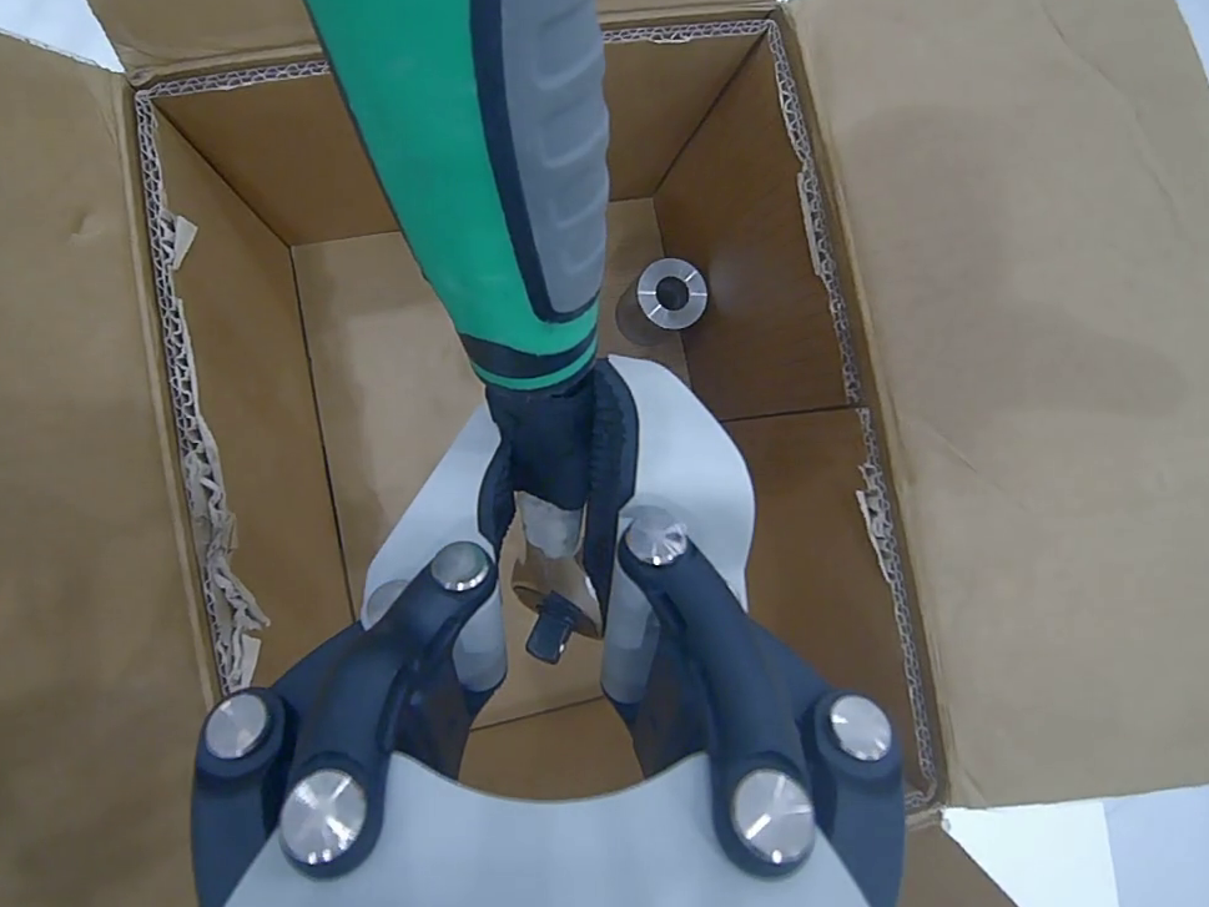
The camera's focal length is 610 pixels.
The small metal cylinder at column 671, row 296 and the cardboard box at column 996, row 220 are 0.165 m apart.
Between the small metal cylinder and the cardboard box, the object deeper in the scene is the small metal cylinder.
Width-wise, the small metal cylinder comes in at 0.036 m.
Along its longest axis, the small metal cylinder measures 0.058 m.
